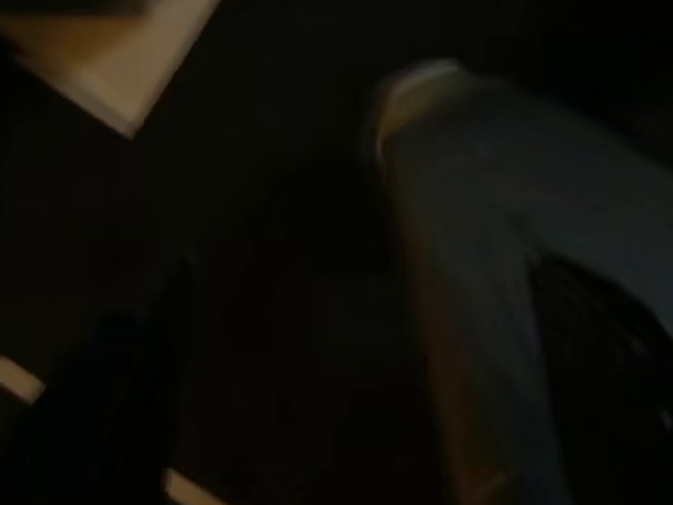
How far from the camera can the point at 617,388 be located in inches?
3.20

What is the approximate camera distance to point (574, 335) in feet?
0.306

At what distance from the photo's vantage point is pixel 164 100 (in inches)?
24.02

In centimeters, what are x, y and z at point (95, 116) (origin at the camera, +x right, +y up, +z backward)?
(-21.2, 11.9, -62.3)

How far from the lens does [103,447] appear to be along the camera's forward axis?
72mm

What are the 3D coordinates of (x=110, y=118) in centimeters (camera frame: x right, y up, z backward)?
(-19.7, 11.7, -61.9)

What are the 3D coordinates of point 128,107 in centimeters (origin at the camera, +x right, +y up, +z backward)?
(-18.0, 12.5, -61.4)

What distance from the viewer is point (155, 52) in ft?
1.969

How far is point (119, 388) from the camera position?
78mm

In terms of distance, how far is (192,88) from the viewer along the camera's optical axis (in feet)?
1.988

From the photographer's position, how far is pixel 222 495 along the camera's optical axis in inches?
25.83

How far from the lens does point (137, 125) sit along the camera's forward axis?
2.027 feet
